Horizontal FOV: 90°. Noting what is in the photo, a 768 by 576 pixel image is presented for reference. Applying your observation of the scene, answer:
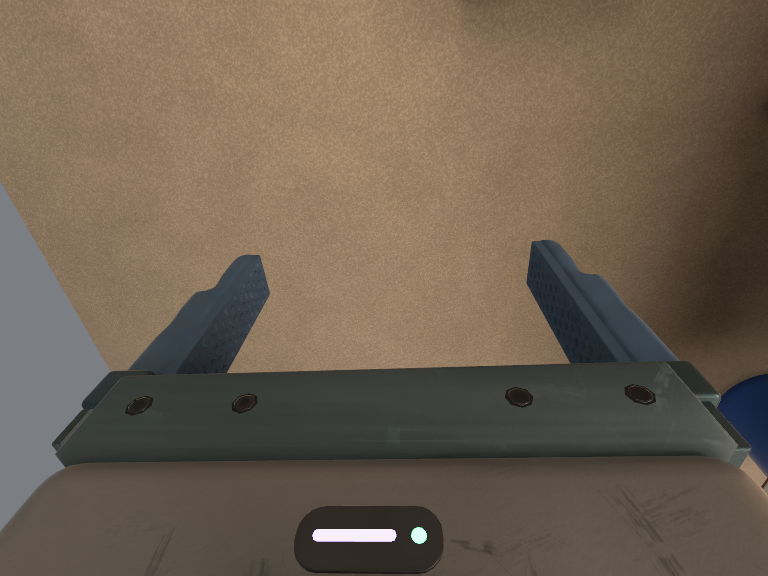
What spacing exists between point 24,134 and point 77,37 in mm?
370

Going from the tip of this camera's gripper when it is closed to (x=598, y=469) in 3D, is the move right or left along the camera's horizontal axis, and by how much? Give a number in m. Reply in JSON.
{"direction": "right", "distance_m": 0.027}

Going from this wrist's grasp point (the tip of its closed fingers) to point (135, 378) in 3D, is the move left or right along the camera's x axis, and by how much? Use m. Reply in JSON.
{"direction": "left", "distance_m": 0.056}

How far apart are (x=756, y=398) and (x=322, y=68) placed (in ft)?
6.48

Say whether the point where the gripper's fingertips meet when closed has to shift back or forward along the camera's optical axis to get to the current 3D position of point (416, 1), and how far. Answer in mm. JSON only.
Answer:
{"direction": "forward", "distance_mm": 818}

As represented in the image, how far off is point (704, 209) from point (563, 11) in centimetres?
76.1

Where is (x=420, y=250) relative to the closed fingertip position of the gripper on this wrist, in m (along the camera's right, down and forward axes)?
(0.122, -0.122, 1.173)

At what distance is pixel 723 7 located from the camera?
3.160 feet

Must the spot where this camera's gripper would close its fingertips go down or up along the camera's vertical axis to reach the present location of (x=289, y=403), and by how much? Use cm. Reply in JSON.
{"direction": "down", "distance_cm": 3.0}

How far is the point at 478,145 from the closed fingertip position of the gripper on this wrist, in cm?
110.9

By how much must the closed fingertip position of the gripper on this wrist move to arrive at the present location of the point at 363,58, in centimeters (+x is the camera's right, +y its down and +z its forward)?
(-6.0, -61.5, 88.6)

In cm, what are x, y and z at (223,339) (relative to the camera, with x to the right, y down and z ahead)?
(-5.3, 1.7, 12.8)

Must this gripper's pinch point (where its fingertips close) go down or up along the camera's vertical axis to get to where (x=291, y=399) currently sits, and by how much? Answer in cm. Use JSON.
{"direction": "down", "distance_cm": 2.9}

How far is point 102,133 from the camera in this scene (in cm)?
117.8

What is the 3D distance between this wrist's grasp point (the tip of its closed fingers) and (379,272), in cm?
122.5

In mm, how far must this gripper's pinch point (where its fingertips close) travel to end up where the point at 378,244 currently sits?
1177

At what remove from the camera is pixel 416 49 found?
1035mm

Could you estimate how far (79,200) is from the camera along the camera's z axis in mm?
1292

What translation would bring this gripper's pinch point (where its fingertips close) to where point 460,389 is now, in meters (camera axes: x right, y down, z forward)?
(0.010, 0.027, -0.092)

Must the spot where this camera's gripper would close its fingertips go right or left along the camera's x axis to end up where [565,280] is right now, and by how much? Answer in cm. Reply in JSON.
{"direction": "right", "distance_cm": 5.5}
